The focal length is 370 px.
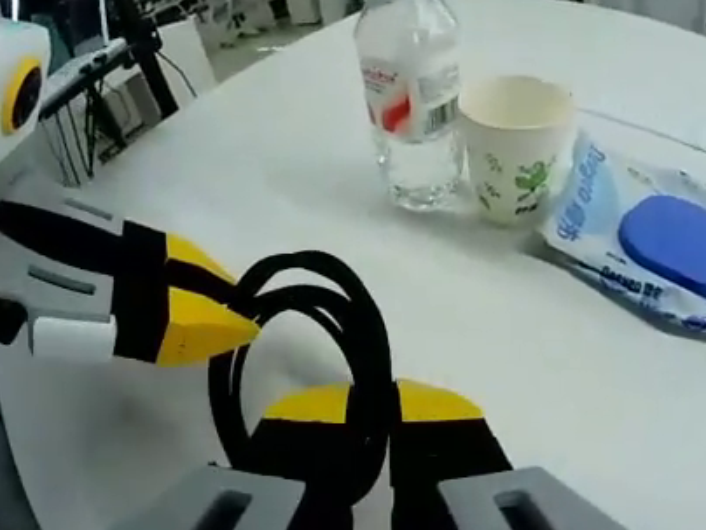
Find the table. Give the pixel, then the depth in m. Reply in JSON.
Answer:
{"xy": [626, 403], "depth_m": 0.138}

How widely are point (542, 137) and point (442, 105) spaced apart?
0.195 feet

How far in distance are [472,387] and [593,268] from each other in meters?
0.10

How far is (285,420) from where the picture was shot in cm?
8.6

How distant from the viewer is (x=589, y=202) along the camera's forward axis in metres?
0.20

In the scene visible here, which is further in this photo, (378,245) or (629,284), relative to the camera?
(378,245)

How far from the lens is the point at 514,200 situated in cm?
20.5

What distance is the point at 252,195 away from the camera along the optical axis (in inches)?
12.10

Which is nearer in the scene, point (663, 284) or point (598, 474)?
point (598, 474)

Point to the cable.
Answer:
(364, 324)

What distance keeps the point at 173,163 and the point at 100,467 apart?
13.09 inches

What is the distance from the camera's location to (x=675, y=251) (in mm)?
165

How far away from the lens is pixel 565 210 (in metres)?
0.20

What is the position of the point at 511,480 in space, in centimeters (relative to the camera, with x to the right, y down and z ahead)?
(2.8, 4.1, 5.6)

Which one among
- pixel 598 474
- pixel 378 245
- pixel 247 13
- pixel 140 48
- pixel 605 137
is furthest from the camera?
pixel 247 13

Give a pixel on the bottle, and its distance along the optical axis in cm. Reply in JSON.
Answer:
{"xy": [411, 97], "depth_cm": 18.2}

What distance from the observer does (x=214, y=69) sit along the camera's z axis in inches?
122.71

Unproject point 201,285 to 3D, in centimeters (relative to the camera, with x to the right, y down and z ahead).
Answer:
(-7.1, 1.1, 16.5)

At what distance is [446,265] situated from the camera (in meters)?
0.22

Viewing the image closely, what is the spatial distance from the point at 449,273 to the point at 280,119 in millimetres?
283
